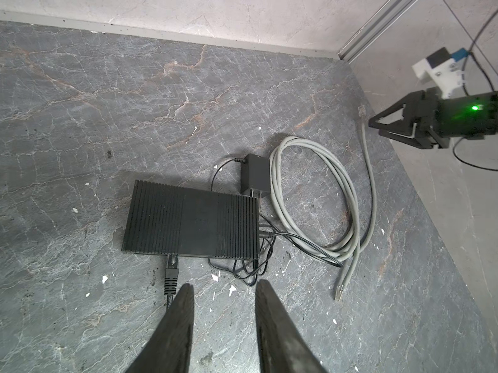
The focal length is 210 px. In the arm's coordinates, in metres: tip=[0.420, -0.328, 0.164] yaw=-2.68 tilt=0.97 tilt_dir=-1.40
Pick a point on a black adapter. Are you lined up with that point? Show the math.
Black adapter: at (256, 180)
Where the gripper would land if it went straight down: (170, 290)
Error right in the picture ≈ 0.096 m
Error up in the picture ≈ 0.120 m
Picture right, in the arm's axes = (cos(yaw), sin(yaw)) = (cos(-2.68), sin(-2.68)) = (-0.895, -0.445)
Picture up, in the arm's axes = (-sin(yaw), cos(yaw)) = (0.445, -0.895)
Move = error right * picture right + error up * picture up = 0.096 * (-0.895, -0.445) + 0.120 * (0.445, -0.895) = (-0.033, -0.150) m
Target = tip + move = (0.420, -0.328) + (-0.033, -0.150) = (0.387, -0.478) m
Distance to move = sqrt((-0.033)^2 + (-0.150)^2) = 0.154 m
Lined up (within 0.02 m)? 0.154 >= 0.02, so no
